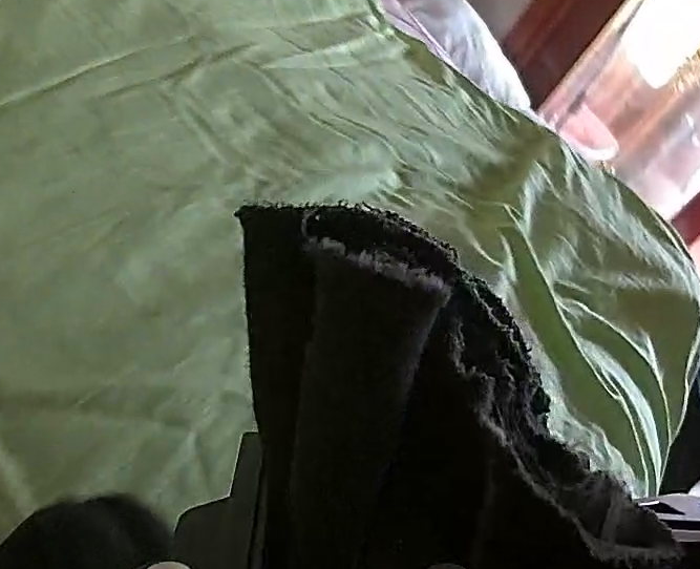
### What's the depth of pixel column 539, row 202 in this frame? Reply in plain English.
The camera is separated from pixel column 539, row 202 by 53.7 centimetres.

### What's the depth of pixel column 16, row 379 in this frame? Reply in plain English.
The camera is separated from pixel column 16, row 379 by 21.7 centimetres.

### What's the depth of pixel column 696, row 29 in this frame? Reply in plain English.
The camera is separated from pixel column 696, row 29 by 173.8 centimetres.

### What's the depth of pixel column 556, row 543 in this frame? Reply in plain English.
The camera is separated from pixel column 556, row 543 by 8.7 centimetres.

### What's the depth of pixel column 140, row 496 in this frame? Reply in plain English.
The camera is separated from pixel column 140, row 496 by 21.4 centimetres.

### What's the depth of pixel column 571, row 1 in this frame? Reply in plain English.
The camera is separated from pixel column 571, row 1 by 149.5 centimetres.

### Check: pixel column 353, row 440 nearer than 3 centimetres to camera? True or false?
false

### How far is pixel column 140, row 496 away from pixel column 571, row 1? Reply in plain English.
The Euclidean distance from pixel column 140, row 496 to pixel column 571, row 1 measures 164.6 centimetres.

